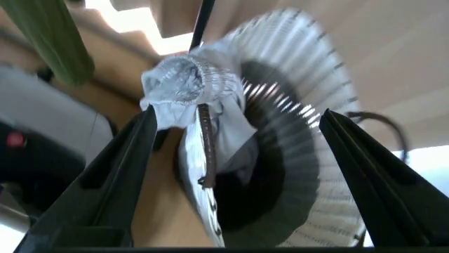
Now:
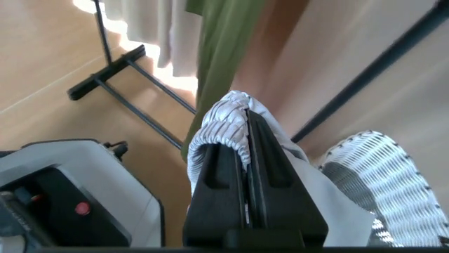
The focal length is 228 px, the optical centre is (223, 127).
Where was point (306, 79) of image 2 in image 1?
out of view
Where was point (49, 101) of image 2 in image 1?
out of view
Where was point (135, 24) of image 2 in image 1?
out of view
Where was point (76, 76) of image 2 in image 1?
out of view
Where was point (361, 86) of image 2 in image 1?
out of view
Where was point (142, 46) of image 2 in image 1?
out of view
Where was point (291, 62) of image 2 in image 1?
out of view
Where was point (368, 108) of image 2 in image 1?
out of view
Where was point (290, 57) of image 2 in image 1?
out of view
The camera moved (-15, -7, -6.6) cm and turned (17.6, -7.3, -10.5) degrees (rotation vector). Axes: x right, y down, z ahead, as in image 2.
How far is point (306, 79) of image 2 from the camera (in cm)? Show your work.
In image 1: out of view, so can't triangulate
Estimated depth: about 66.2 cm
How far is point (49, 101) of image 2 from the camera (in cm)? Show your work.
In image 1: out of view, so can't triangulate
Estimated depth: about 82.1 cm
